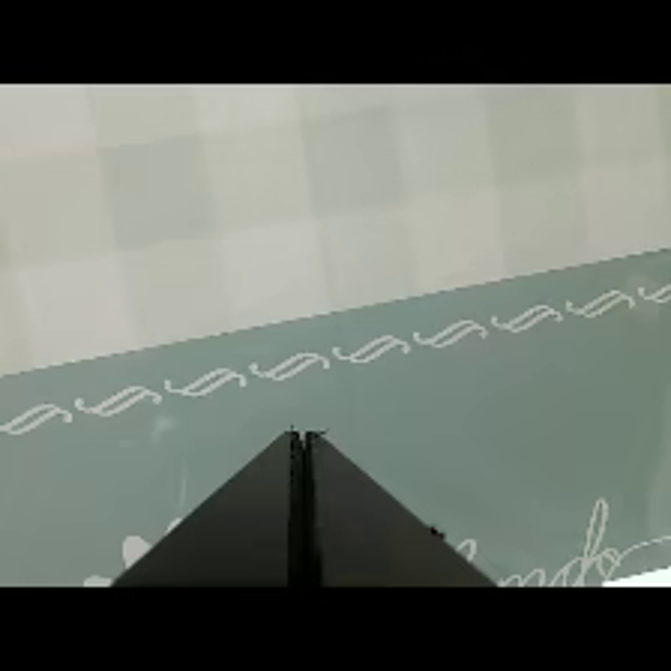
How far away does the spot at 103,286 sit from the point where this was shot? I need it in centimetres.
roughly 28.0 centimetres
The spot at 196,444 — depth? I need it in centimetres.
roughly 29.3 centimetres
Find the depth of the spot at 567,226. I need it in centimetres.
roughly 31.3 centimetres
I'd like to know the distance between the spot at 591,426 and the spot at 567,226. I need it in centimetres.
roughly 9.1 centimetres
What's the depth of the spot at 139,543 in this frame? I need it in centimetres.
roughly 29.3 centimetres
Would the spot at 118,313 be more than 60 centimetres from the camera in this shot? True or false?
false
